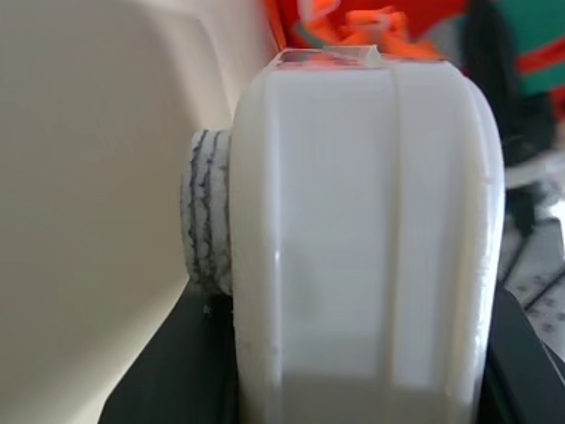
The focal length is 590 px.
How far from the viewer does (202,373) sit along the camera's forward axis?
61 millimetres

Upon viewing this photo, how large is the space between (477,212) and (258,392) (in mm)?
29

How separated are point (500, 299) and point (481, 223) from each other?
1.8cm

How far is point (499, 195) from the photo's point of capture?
0.059 m

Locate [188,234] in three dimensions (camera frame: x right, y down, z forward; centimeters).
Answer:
(-1.1, 0.3, 6.6)

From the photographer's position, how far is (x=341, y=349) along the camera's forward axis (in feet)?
0.195

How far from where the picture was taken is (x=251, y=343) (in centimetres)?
6.1

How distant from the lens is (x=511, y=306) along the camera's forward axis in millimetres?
70

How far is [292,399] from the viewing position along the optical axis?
0.200 ft

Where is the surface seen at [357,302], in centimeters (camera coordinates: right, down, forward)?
(0.8, 0.9, 5.9)

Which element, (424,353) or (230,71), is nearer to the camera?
(424,353)

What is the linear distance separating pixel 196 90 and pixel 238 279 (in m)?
0.188

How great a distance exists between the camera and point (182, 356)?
0.208 feet

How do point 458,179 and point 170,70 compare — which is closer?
point 458,179

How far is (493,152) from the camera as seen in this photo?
5.9cm

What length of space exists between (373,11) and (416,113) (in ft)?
1.222

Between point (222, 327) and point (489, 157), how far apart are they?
0.035m

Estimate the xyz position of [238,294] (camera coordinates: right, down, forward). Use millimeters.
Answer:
(-5, 9, 61)

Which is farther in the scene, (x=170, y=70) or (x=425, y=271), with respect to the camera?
(x=170, y=70)

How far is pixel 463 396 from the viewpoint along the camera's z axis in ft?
0.194
